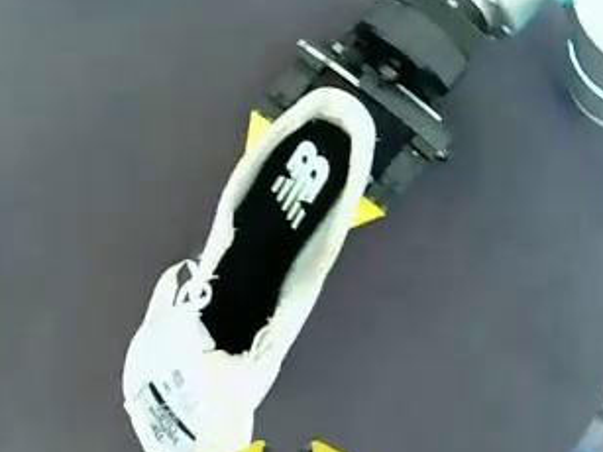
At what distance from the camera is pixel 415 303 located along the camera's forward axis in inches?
13.38

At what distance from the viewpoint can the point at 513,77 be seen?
1.218 feet

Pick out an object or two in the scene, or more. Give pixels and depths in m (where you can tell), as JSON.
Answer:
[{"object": "white logo", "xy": [299, 175], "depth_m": 0.300}, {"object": "dark insole", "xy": [266, 264]}]

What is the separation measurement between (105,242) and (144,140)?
9.2cm

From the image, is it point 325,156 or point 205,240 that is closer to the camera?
point 325,156

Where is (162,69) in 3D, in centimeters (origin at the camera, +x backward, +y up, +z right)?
(-33.7, 14.2, -12.1)

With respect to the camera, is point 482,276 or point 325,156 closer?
point 325,156

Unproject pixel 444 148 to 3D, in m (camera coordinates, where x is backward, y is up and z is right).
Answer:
(-0.273, 0.056, 0.098)

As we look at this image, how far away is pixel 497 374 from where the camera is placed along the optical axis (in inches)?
13.48

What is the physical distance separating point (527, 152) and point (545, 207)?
57 millimetres

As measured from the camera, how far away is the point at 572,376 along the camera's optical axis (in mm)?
351

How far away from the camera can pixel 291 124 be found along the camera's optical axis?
25.7cm

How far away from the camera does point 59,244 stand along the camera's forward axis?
0.314 meters

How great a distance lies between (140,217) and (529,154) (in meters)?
0.364

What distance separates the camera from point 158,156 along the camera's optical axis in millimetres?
330

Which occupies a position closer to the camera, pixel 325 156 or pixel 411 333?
pixel 325 156

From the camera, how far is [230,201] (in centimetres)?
25.7

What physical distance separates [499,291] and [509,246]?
0.043 metres
